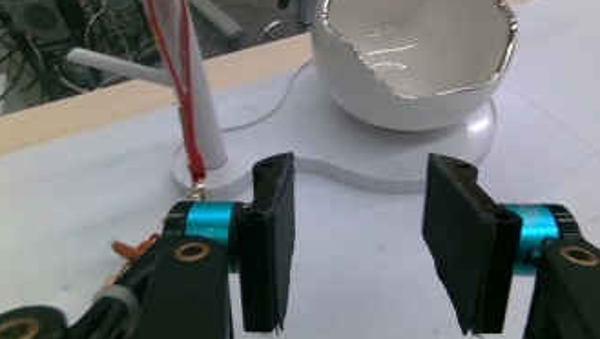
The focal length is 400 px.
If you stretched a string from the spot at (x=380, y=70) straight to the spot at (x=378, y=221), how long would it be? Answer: 12.1 centimeters
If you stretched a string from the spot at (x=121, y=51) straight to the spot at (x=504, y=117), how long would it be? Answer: 151.8 centimeters
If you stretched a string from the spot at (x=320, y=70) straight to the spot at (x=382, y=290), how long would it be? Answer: 14.8 centimeters
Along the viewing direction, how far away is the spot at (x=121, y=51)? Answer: 151.8 centimeters
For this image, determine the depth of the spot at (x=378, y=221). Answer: 25.6 centimeters
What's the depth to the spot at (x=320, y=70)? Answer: 27.0 centimeters
